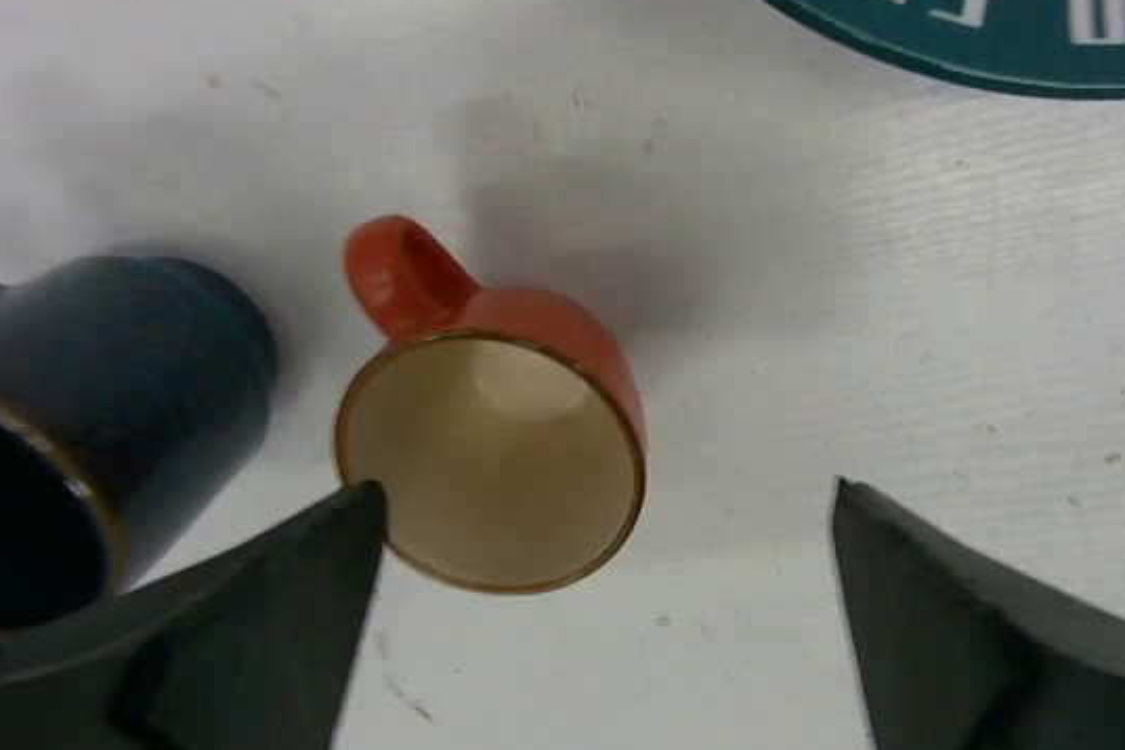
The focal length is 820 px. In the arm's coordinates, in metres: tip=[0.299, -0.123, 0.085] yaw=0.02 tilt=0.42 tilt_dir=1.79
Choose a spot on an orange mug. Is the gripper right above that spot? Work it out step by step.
Orange mug: at (492, 417)
Going straight down, the gripper lands at: (617, 463)
Offset right in the picture ≈ -0.037 m
Offset up in the picture ≈ -0.011 m (measured in the arm's xy plane; from this camera angle, the point appears above the landing spot)
Picture right, in the arm's axes = (cos(yaw), sin(yaw)) = (cos(0.02), sin(0.02)) = (1.000, 0.020)
Picture up, in the arm's axes = (-sin(yaw), cos(yaw)) = (-0.020, 1.000)
Move = offset right × picture right + offset up × picture up = -0.037 × (1.000, 0.020) + (-0.011) × (-0.020, 1.000) = (-0.037, -0.012) m
Goal = tip + move = (0.299, -0.123) + (-0.037, -0.012) = (0.262, -0.135) m
Distance to move = √((-0.037)² + (-0.012)²) = 0.039 m
Lined up (within 0.02 m)? 0.039 ≥ 0.02, so no
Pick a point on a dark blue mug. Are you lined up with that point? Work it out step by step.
Dark blue mug: at (118, 375)
Going straight down, the gripper lands at: (617, 463)
Offset right in the picture ≈ -0.100 m
Offset up in the picture ≈ 0.020 m
Picture right, in the arm's axes = (cos(yaw), sin(yaw)) = (cos(0.02), sin(0.02)) = (1.000, 0.020)
Picture up, in the arm's axes = (-sin(yaw), cos(yaw)) = (-0.020, 1.000)
Move = offset right × picture right + offset up × picture up = -0.100 × (1.000, 0.020) + 0.020 × (-0.020, 1.000) = (-0.100, 0.018) m
Goal = tip + move = (0.299, -0.123) + (-0.100, 0.018) = (0.199, -0.105) m
Distance to move = √((-0.100)² + 0.018²) = 0.102 m
Lined up (within 0.02 m)? 0.102 ≥ 0.02, so no
